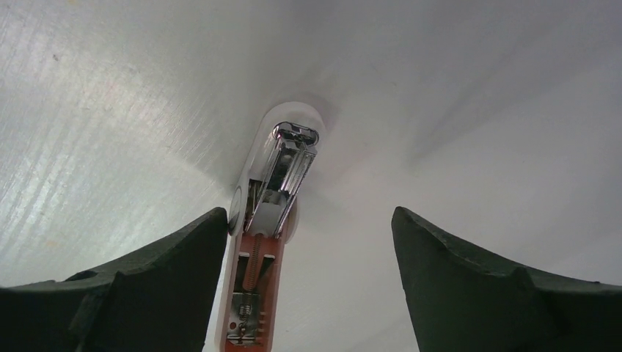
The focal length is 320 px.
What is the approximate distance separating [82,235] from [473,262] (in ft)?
0.57

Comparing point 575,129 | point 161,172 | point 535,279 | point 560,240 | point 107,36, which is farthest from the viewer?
point 560,240

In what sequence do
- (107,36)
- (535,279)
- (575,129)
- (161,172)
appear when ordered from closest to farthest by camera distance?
(535,279) < (107,36) < (161,172) < (575,129)

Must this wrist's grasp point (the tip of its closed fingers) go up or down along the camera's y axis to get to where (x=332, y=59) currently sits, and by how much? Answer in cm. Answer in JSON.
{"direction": "up", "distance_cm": 6.2}

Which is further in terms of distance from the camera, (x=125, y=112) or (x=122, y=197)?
(x=122, y=197)

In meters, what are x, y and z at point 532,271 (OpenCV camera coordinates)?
(0.053, 0.023, 0.076)

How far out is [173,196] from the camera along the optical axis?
0.497 feet

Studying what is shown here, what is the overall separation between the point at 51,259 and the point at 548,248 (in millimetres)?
340

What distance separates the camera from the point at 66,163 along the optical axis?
130mm

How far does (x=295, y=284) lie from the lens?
0.729 feet

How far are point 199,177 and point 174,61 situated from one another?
54 mm

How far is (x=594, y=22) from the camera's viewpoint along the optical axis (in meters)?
0.13

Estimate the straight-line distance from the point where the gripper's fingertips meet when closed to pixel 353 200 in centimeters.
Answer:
3.6

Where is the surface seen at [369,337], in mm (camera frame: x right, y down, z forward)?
(55, 159, 309)

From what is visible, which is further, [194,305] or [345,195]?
[345,195]

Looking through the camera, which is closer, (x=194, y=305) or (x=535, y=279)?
(x=535, y=279)

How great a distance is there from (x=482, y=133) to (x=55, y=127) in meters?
0.19

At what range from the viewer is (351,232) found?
0.637 feet

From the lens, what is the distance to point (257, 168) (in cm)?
13.8

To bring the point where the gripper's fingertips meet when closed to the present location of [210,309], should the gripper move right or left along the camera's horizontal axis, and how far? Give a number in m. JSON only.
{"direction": "left", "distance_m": 0.038}

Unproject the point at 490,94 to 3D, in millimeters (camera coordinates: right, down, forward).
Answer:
(82, -38, 145)

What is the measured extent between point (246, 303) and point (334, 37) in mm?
113

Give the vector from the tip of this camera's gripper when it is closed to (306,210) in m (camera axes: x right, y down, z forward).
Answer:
(-0.002, 0.002, 0.025)

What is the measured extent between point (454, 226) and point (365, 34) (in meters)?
0.15

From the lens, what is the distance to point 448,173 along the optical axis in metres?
0.17

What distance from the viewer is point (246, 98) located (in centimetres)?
12.6

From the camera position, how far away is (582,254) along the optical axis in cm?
27.0
